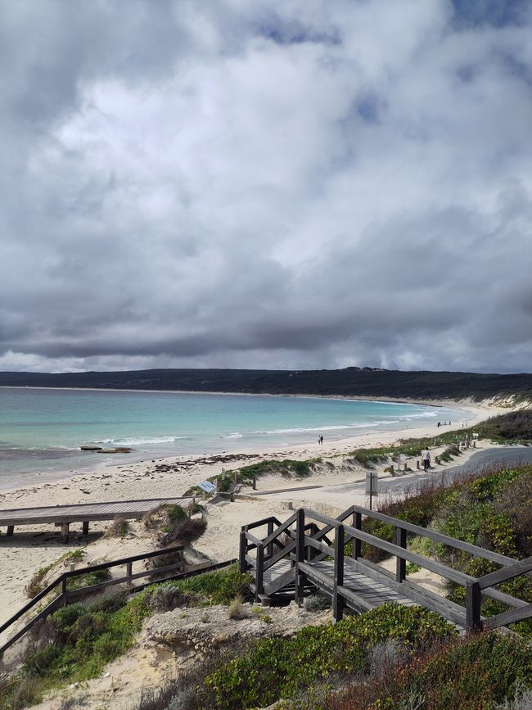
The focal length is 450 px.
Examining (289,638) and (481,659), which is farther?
(289,638)

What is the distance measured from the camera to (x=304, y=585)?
7.41 metres

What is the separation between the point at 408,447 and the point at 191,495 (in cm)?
1867

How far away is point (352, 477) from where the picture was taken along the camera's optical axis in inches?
993

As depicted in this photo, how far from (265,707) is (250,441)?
40.1 meters

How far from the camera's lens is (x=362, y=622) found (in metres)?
4.84

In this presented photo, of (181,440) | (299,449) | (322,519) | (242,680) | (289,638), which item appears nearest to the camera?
(242,680)

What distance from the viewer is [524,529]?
713cm

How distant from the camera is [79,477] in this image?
27.2 metres

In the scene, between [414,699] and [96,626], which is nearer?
[414,699]

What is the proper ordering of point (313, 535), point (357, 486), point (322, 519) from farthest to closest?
point (357, 486)
point (313, 535)
point (322, 519)

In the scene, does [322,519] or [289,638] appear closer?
[289,638]

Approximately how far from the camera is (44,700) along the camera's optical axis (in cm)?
568

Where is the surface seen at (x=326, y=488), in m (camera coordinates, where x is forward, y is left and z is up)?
(20.98, -2.82, -6.16)

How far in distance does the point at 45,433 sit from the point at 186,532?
129 feet

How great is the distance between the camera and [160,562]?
1033 centimetres

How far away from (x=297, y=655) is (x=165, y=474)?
24029mm

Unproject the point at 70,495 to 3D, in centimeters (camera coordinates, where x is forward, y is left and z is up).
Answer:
(2217, 953, -683)

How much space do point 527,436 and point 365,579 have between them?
38475 mm

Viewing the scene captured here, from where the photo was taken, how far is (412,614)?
492 cm

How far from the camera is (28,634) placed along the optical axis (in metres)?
7.53

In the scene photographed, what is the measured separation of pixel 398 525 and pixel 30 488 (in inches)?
895

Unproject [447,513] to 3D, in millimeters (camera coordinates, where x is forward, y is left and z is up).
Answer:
(9242, -3688, -3230)
